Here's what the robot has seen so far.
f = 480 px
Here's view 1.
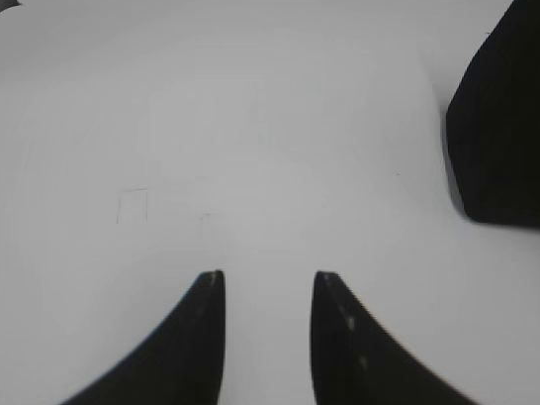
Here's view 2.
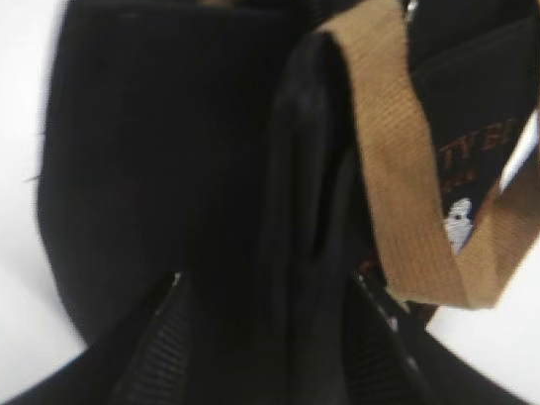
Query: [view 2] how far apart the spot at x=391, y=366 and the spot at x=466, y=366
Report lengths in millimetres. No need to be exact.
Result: Looks like 12 mm.
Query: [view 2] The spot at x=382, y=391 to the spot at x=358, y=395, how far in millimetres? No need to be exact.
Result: Approximately 17 mm.
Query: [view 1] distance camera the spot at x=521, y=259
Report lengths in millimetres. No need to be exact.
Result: I'd say 344 mm.
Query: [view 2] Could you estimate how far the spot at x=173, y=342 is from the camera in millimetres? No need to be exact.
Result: It's 98 mm away.
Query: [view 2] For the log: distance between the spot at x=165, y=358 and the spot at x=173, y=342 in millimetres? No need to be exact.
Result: Straight line: 6 mm.
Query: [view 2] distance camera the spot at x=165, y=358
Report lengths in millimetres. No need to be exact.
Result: Approximately 92 mm.
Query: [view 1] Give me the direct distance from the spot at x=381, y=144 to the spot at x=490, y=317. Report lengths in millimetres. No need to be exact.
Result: About 158 mm apart.
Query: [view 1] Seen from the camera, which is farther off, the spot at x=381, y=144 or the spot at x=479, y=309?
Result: I'd go with the spot at x=381, y=144.
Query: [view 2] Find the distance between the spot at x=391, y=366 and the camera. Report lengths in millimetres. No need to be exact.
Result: The camera is 86 mm from the spot at x=391, y=366.
